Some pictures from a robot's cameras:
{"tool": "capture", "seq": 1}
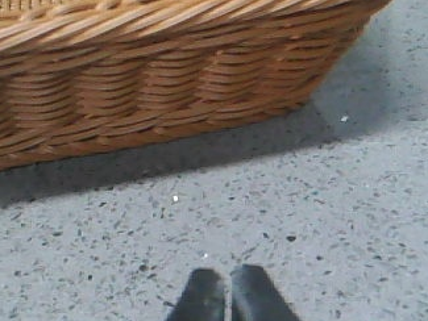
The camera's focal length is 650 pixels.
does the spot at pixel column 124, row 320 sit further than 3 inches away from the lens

yes

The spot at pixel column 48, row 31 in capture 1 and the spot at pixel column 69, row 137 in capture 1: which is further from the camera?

the spot at pixel column 69, row 137 in capture 1

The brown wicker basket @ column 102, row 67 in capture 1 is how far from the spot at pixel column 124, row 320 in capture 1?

3.0 inches

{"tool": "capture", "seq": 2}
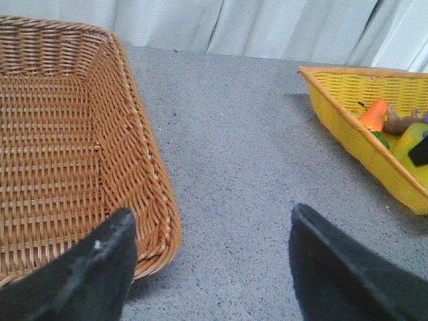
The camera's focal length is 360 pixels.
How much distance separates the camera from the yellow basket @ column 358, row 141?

17.8 inches

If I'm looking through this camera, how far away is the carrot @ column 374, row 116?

20.8 inches

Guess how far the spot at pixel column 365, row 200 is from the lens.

17.4 inches

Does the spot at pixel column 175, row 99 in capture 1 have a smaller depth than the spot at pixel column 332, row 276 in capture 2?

no

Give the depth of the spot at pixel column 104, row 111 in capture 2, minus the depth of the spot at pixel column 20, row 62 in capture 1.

7.4 inches

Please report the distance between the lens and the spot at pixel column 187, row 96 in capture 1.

8.8 inches

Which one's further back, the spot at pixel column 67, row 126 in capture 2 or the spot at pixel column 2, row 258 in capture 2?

the spot at pixel column 67, row 126 in capture 2

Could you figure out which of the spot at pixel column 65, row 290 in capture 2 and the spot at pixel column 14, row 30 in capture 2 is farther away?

the spot at pixel column 14, row 30 in capture 2

